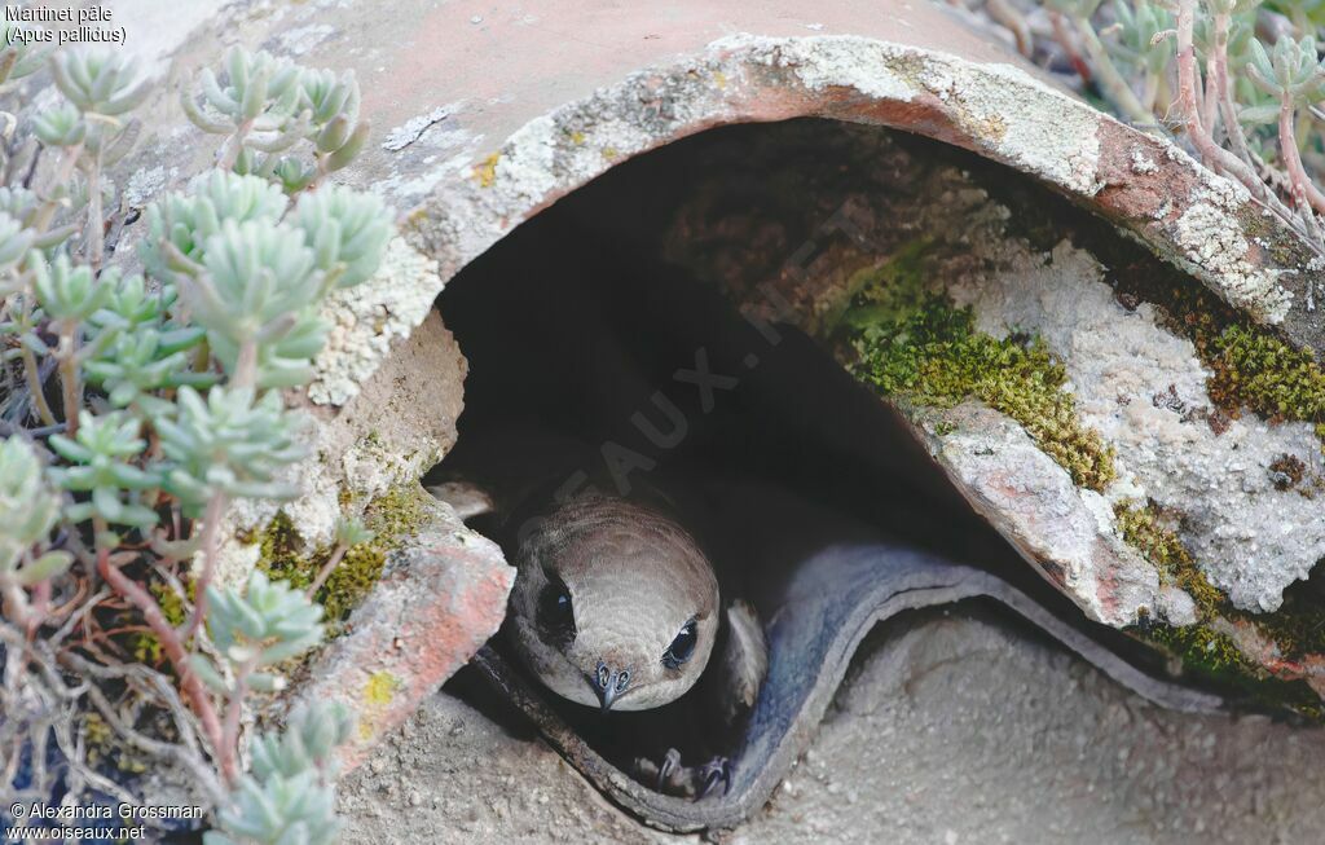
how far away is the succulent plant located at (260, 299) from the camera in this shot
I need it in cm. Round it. 24
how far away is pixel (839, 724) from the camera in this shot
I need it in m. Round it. 0.35
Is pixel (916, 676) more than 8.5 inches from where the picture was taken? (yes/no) Yes.
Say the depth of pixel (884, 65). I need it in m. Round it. 0.29
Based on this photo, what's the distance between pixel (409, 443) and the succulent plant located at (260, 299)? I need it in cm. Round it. 6
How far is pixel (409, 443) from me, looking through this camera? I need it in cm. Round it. 30
